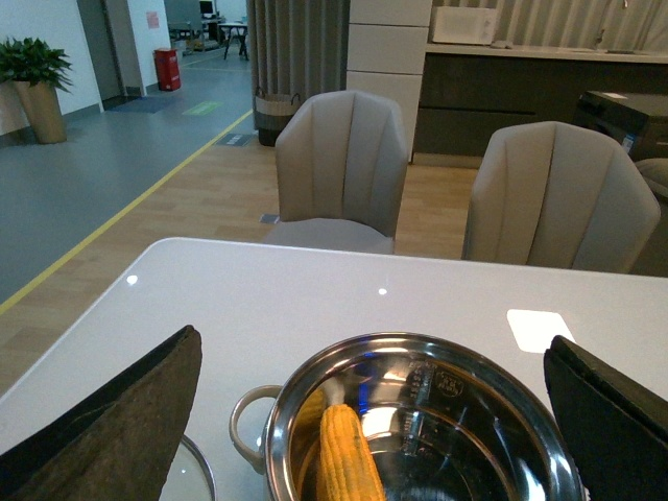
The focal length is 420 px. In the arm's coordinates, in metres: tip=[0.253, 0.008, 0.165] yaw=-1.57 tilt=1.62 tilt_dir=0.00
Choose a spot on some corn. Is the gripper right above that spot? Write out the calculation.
Corn: pixel (349, 477)
Going straight down, the gripper lands: below the picture
Gap right in the picture ~ 0.011 m
Gap up in the picture ~ 0.122 m
Picture right, in the arm's axes = (cos(yaw), sin(yaw)) = (cos(-1.57), sin(-1.57)) = (0.001, -1.000)
Picture up, in the arm's axes = (-sin(yaw), cos(yaw)) = (1.000, 0.001)
Move = gap right * picture right + gap up * picture up = 0.011 * (0.001, -1.000) + 0.122 * (1.000, 0.001) = (0.122, -0.011) m
Target = tip + move = (0.253, 0.008) + (0.122, -0.011) = (0.375, -0.003) m
Distance to move = sqrt(0.122**2 + (-0.011)**2) = 0.122 m
Lined up (within 0.02 m)? 0.122 >= 0.02, so no
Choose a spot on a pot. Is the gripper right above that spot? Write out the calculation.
Pot: pixel (455, 430)
Going straight down, the gripper lands: below the picture
Gap right in the picture ~ 0.122 m
Gap up in the picture ~ 0.206 m
Picture right, in the arm's axes = (cos(yaw), sin(yaw)) = (cos(-1.57), sin(-1.57)) = (0.001, -1.000)
Picture up, in the arm's axes = (-sin(yaw), cos(yaw)) = (1.000, 0.001)
Move = gap right * picture right + gap up * picture up = 0.122 * (0.001, -1.000) + 0.206 * (1.000, 0.001) = (0.206, -0.122) m
Target = tip + move = (0.253, 0.008) + (0.206, -0.122) = (0.459, -0.114) m
Distance to move = sqrt(0.206**2 + (-0.122)**2) = 0.239 m
Lined up (within 0.02 m)? 0.239 >= 0.02, so no
